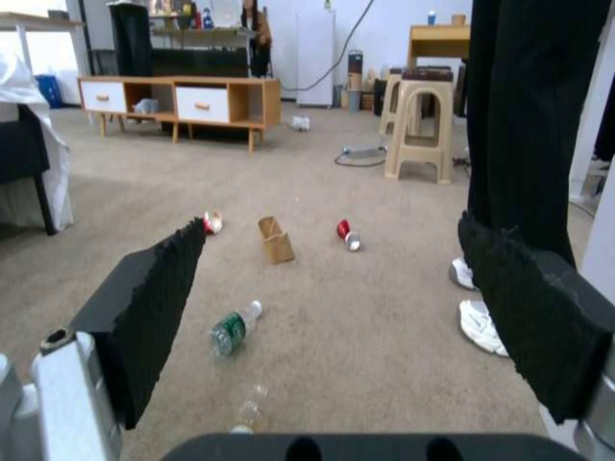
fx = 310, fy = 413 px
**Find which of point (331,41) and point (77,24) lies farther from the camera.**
point (331,41)

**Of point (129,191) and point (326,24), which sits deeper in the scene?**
point (326,24)

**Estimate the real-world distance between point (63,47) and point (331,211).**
4.33 m

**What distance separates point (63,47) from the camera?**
3.88 m

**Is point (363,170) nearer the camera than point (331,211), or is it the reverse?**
point (331,211)

